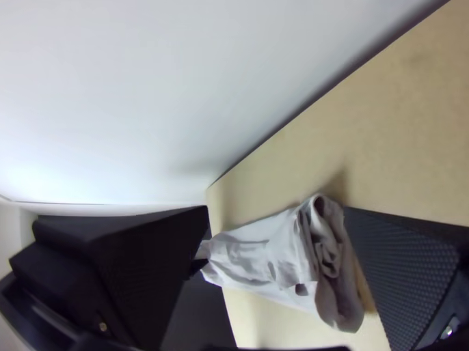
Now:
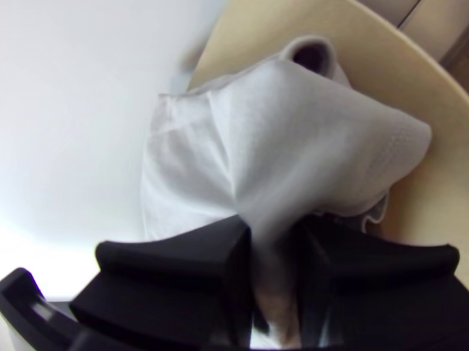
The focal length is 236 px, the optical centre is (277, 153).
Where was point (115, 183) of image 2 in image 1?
[302, 45]
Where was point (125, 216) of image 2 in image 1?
[265, 105]
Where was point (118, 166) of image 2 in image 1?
[331, 19]
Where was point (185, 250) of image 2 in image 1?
on the gripper
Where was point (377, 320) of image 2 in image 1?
on the gripper
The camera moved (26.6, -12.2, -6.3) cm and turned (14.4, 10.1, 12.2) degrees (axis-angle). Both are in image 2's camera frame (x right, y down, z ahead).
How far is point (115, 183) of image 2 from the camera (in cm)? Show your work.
Same point in image 1: (302, 45)
Lens distortion: too large to triangulate
Depth ~ 36.7 cm
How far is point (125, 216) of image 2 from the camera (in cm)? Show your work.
Same point in image 1: (265, 105)
Lens distortion: too large to triangulate
Depth ~ 46.5 cm
